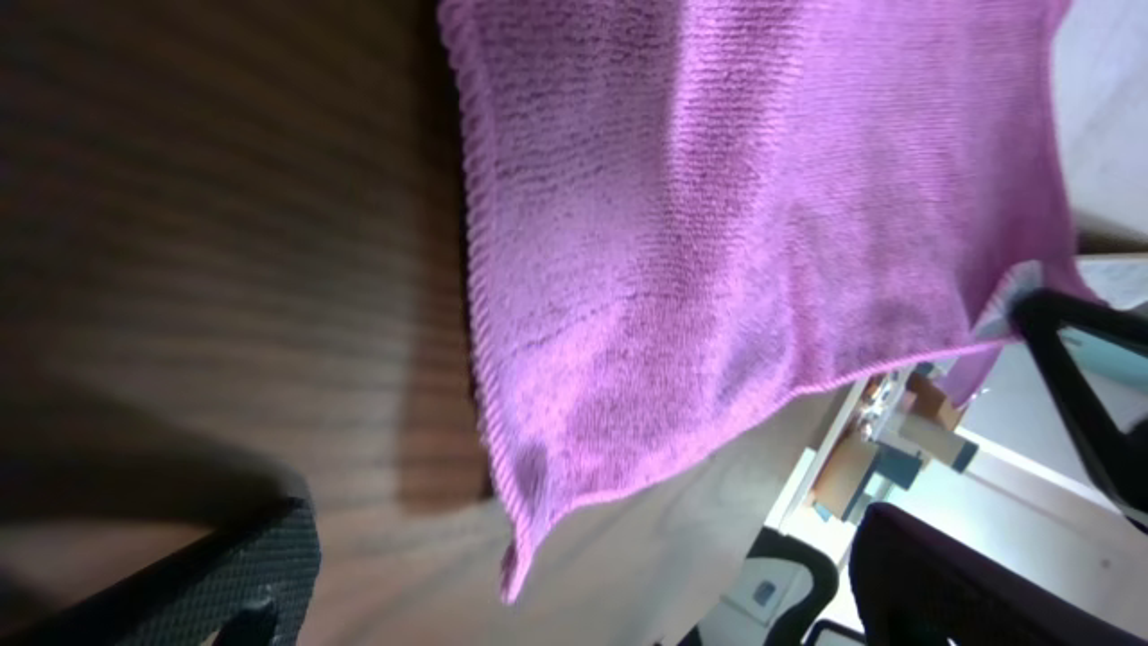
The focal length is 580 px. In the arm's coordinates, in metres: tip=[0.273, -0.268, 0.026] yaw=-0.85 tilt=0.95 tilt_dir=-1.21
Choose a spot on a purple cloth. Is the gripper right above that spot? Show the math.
Purple cloth: at (711, 252)
Spot straight below the gripper: (407, 408)
Error right in the picture ~ 0.090 m
Error up in the picture ~ -0.004 m
Picture right, in the arm's axes = (cos(yaw), sin(yaw)) = (cos(-0.85), sin(-0.85)) = (0.660, -0.751)
Picture up, in the arm's axes = (-sin(yaw), cos(yaw)) = (0.751, 0.660)
Move = error right * picture right + error up * picture up = 0.090 * (0.660, -0.751) + (-0.004) * (0.751, 0.660) = (0.056, -0.070) m
New position = tip + move = (0.273, -0.268) + (0.056, -0.070) = (0.329, -0.338) m
Length of the move = sqrt(0.056**2 + (-0.070)**2) = 0.090 m
Lined up (within 0.02 m)? 0.090 >= 0.02, so no
